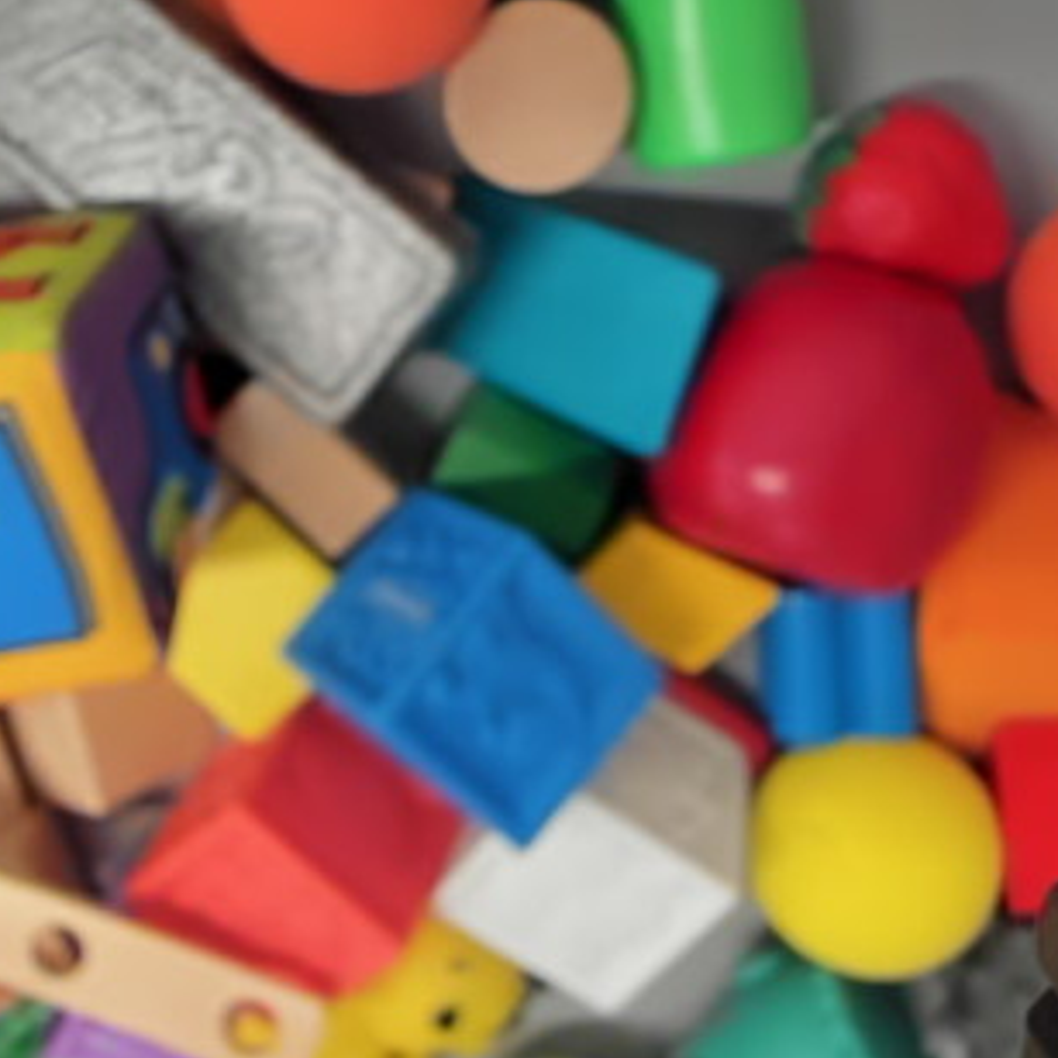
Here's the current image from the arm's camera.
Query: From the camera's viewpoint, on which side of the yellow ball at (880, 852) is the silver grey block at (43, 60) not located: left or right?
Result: Right.
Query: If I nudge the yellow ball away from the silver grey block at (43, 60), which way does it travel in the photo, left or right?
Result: Right.
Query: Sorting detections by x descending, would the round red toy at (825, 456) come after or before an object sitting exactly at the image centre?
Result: Before.
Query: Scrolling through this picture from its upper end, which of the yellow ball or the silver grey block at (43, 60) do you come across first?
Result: The silver grey block.
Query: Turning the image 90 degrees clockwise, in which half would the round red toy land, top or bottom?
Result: Bottom.
